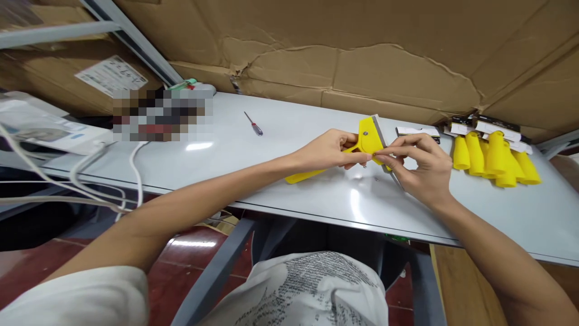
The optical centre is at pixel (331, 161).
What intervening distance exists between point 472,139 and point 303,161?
17.22 inches

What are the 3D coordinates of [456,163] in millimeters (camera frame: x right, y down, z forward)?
(288, 6, 334)

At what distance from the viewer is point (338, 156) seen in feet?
0.617

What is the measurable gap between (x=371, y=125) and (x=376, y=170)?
14.8 centimetres

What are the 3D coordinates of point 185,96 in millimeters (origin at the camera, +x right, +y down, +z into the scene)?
(-359, -214, 357)

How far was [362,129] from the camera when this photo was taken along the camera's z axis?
209mm

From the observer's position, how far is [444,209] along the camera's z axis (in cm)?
20.1

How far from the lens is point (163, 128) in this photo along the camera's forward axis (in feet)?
1.139

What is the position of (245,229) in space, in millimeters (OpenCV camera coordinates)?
(-239, 250, 404)

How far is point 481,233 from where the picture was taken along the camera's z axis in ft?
0.644

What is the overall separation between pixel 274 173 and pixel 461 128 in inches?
18.58

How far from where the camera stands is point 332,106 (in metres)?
0.433

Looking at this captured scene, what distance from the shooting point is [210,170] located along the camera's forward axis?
30.0 centimetres

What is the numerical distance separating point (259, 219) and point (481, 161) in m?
0.716

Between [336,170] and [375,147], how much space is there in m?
0.114

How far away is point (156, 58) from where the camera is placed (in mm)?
359

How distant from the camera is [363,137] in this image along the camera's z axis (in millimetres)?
213
